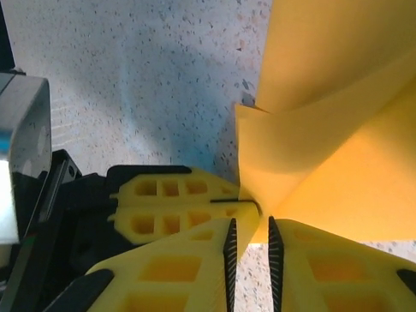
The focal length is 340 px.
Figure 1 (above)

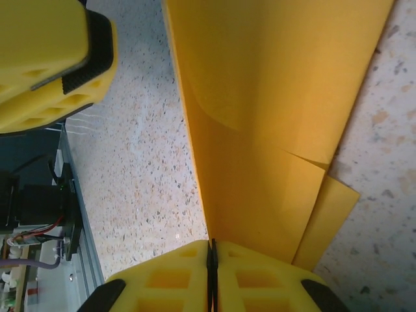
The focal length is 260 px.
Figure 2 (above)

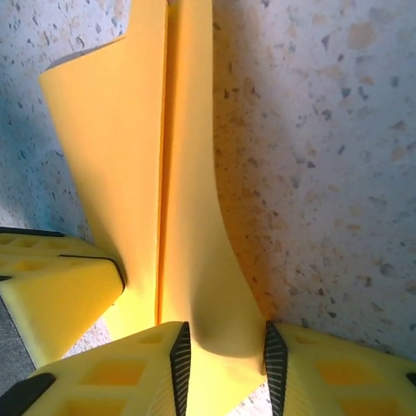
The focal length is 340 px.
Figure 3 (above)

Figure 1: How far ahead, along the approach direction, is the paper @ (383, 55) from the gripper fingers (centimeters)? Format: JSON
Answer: {"result_cm": 3.3}
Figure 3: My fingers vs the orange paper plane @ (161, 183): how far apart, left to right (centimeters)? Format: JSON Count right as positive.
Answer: {"right_cm": -1.9}
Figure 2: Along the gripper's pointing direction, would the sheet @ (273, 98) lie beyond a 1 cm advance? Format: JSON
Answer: {"result": true}
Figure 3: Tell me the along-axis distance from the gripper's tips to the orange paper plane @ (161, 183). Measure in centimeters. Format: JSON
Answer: {"result_cm": 2.4}
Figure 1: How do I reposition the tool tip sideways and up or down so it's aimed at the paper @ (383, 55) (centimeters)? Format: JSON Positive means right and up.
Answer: {"right_cm": 4.1, "up_cm": 4.1}
